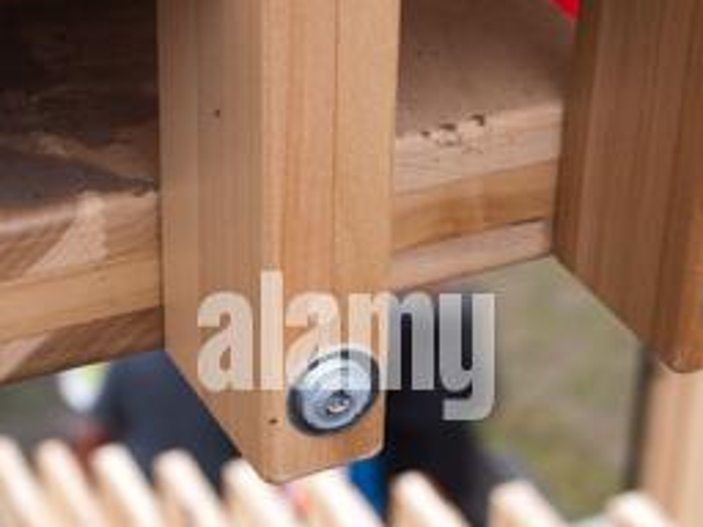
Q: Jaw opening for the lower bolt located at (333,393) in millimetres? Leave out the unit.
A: 30
